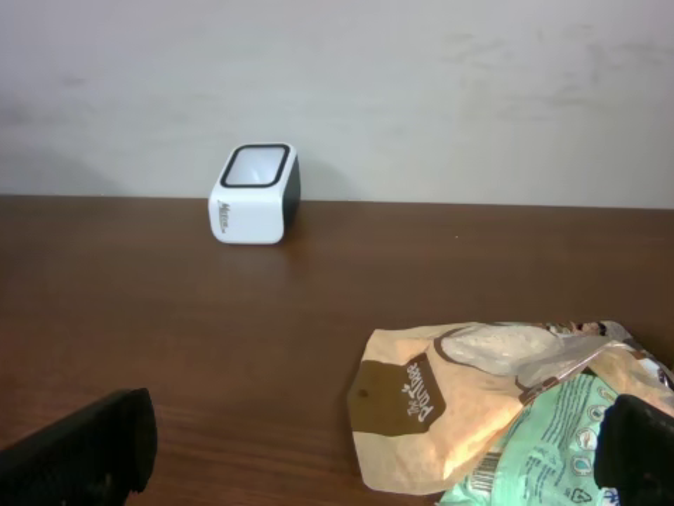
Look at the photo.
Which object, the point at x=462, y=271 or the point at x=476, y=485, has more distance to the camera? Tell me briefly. The point at x=462, y=271 is the more distant one.
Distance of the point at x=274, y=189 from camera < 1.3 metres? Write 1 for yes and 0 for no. 1
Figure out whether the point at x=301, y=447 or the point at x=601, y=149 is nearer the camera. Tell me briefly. the point at x=301, y=447
